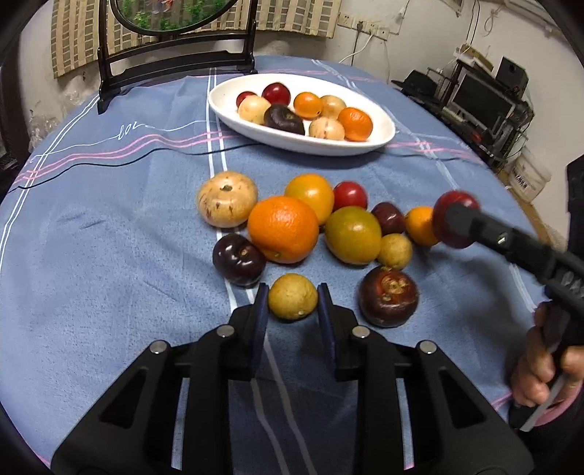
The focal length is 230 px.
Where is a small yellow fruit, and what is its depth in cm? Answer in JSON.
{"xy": [292, 297], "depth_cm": 11.0}
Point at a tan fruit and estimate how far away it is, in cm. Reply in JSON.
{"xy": [226, 199], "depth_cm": 14.3}
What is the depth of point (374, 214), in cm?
17.1
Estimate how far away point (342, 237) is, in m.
0.140
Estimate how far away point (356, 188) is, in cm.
17.0
